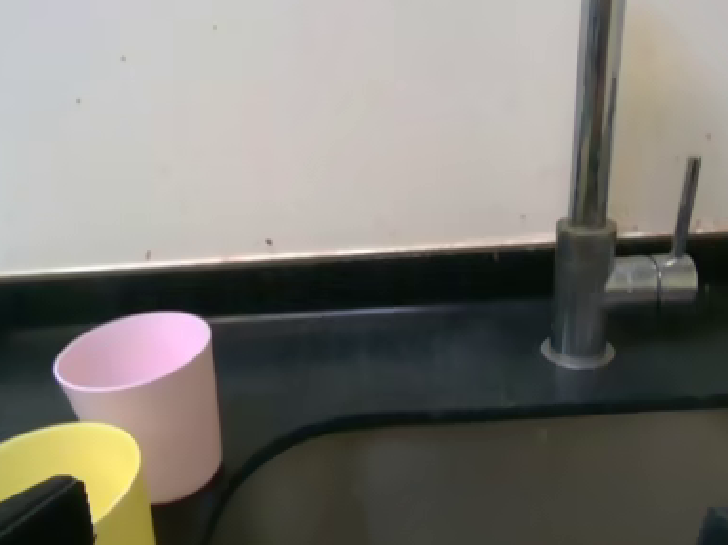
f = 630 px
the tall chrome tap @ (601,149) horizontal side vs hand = right
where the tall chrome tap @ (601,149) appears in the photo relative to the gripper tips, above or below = above
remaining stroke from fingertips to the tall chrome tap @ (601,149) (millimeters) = 297
